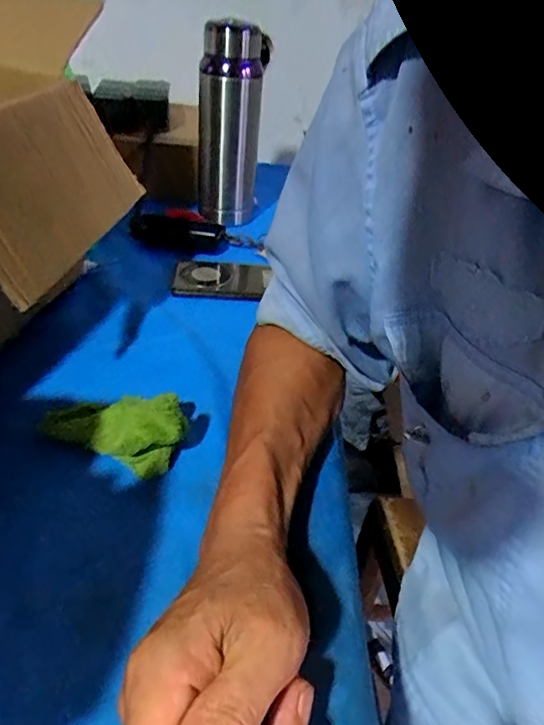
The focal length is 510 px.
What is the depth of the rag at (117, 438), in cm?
37.5
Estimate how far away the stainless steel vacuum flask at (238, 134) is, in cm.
66.8
